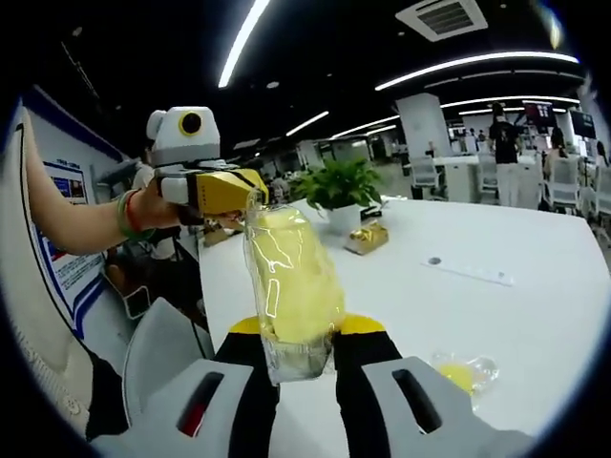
Where in 3D space is the white strip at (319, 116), relative to the camera? Use the camera axes x right, y down, z forward and give the answer in inches.

(13.6, -120.1, 199.0)

how far is the potted plant from the camera along each axis (x right, y down, z forward)? give three numbers in inches.

(5.5, -5.9, 30.9)

